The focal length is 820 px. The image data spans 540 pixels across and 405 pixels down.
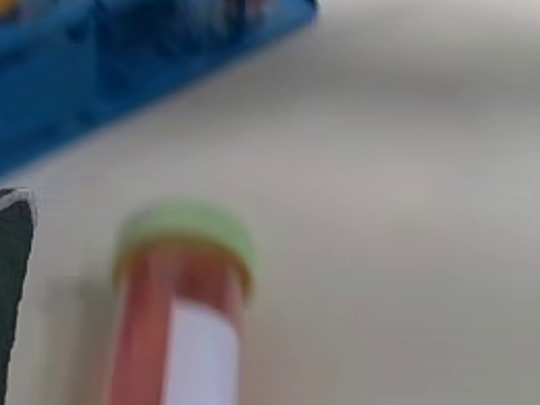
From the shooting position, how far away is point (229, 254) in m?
0.19

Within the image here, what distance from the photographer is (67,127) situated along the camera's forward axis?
256 mm

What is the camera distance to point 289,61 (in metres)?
0.31

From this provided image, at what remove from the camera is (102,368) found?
19.4 cm

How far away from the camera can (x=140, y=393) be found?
159mm

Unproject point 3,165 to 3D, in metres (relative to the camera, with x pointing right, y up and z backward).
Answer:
(-0.078, 0.011, -0.238)

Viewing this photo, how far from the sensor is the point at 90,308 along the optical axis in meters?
0.21

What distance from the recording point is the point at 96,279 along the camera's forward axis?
21.3 cm

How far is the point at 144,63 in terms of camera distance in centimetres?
28.6

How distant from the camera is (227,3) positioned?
0.30m
